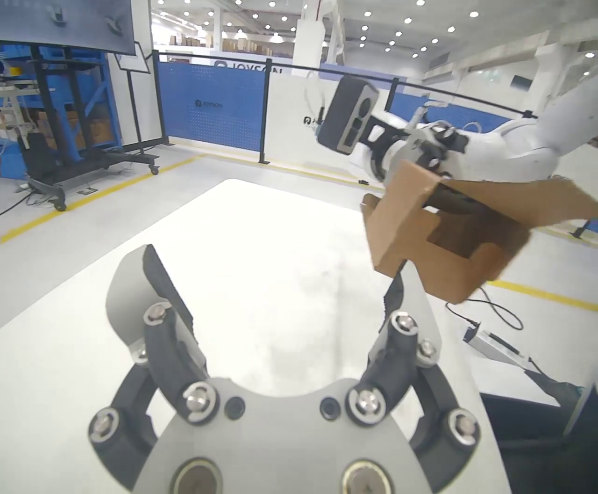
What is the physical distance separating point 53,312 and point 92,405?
0.15 metres

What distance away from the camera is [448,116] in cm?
237.5

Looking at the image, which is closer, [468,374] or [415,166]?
[415,166]

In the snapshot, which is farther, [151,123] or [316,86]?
[151,123]

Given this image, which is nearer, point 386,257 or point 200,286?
point 386,257

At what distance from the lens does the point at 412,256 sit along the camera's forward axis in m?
0.17

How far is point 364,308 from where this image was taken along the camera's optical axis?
1.223ft

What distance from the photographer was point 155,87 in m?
2.88

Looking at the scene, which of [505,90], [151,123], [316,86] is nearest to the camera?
[316,86]

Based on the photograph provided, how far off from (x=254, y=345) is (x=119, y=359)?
15.3 cm

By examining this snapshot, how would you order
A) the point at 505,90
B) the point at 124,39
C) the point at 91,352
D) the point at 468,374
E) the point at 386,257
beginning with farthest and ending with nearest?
the point at 505,90 > the point at 124,39 > the point at 468,374 > the point at 91,352 > the point at 386,257

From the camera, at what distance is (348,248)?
0.52m

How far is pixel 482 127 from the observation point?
91.96 inches

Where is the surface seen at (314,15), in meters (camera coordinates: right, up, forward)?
(0.529, 4.305, 3.808)

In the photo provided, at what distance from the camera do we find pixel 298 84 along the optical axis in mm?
2523

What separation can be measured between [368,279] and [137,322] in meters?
0.42

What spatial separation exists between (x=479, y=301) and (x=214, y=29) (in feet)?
18.37

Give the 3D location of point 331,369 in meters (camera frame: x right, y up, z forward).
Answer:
(0.058, -0.148, 0.277)

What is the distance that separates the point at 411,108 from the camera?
94.81 inches

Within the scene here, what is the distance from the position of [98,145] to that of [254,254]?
2.91 meters

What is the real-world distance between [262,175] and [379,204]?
2687mm

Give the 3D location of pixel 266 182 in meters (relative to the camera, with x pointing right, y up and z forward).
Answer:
(-0.220, 0.789, 2.564)

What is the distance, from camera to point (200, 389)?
0.06 metres
